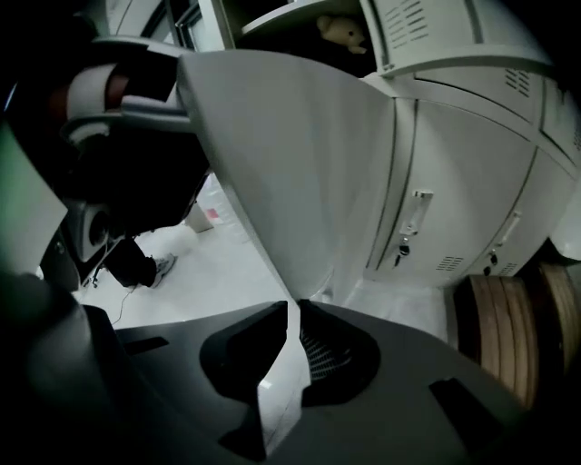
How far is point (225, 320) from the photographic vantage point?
0.228 feet

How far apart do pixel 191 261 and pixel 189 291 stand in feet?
0.754

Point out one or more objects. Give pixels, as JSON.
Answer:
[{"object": "door", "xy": [290, 173]}]

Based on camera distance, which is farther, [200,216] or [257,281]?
[200,216]

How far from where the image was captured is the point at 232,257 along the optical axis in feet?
2.252

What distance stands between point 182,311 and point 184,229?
85.1 cm

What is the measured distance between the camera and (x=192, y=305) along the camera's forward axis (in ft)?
1.719

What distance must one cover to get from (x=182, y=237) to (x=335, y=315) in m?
1.302

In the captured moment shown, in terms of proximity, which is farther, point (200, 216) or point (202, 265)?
point (200, 216)

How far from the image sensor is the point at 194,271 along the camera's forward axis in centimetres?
67.7

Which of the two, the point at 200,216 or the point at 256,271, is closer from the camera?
the point at 256,271

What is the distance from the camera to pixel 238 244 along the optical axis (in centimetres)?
74.9

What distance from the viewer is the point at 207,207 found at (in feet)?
1.930

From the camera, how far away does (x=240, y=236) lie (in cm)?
71.9

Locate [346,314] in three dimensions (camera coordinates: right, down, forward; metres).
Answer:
(0.034, 0.050, 0.075)

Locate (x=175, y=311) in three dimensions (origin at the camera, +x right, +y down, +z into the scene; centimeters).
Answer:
(-57.2, 38.3, 50.9)

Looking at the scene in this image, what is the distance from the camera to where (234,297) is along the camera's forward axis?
52.0cm

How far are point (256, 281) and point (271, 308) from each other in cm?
49.8
